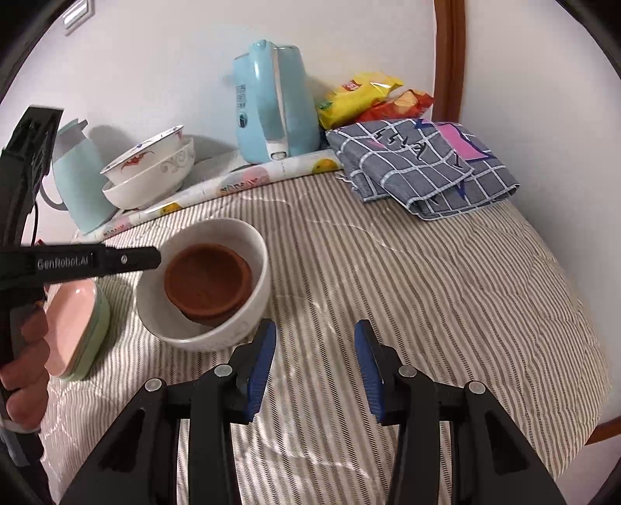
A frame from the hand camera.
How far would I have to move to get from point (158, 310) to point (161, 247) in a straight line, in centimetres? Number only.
6.0

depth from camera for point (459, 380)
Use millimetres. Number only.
154

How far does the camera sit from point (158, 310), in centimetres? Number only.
17.1

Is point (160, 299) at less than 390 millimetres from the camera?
yes

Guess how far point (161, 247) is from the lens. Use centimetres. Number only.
19.2

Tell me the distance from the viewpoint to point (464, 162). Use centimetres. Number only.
29.4

